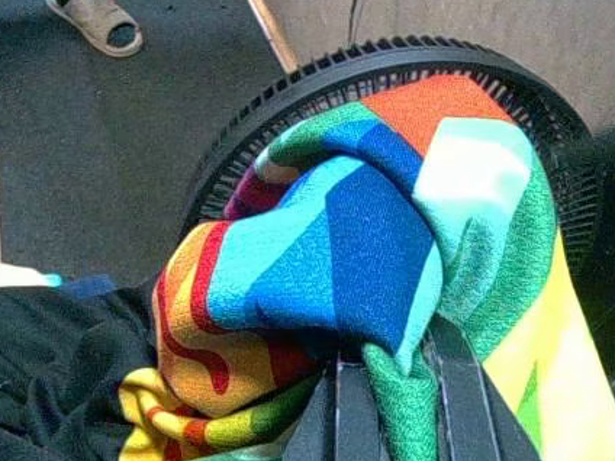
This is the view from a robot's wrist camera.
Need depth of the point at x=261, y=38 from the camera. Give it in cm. 132.4 centimetres.
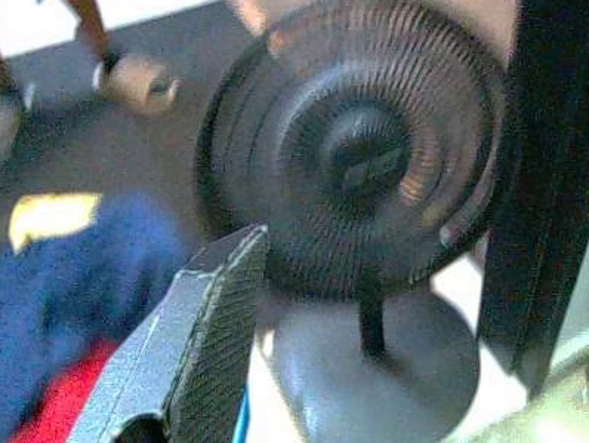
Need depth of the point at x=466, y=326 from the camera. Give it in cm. 94.4 centimetres.
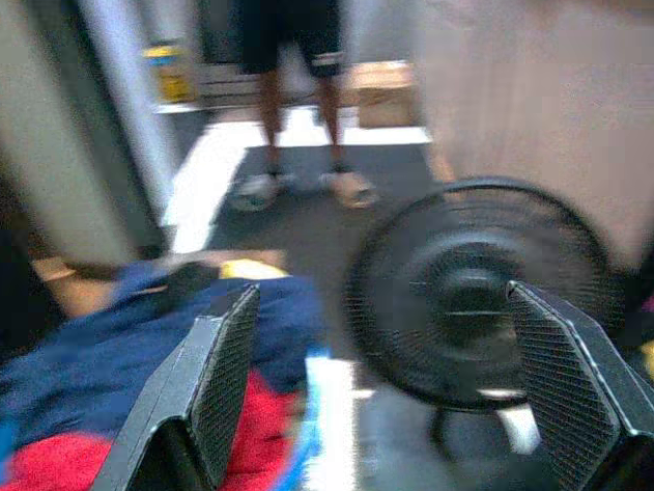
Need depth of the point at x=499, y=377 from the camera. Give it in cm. 50.6 centimetres.
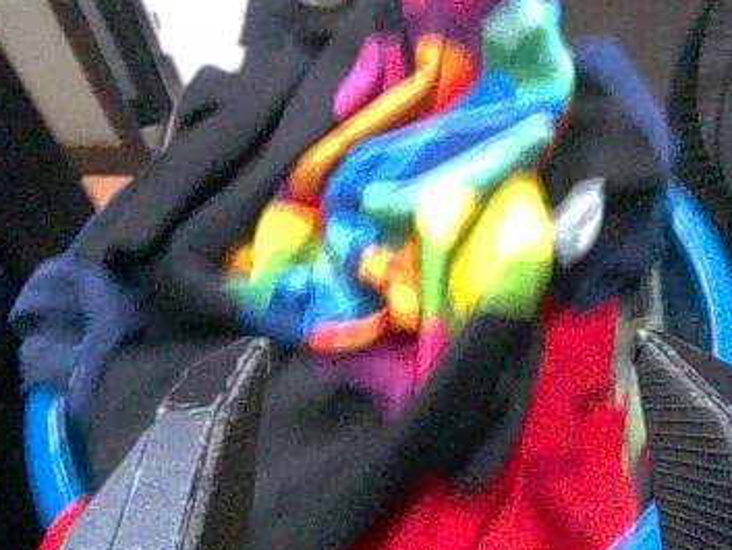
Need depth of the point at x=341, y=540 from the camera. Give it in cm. 26.2 centimetres.
